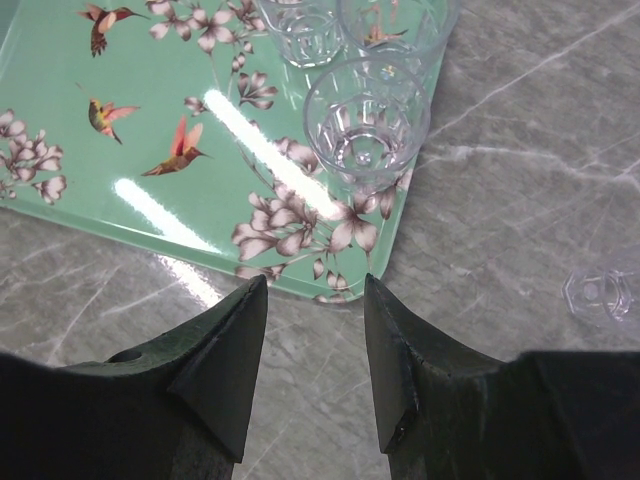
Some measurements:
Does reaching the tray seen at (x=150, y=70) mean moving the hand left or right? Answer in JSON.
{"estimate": "left"}
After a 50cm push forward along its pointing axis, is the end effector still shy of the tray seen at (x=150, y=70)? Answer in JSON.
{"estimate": false}
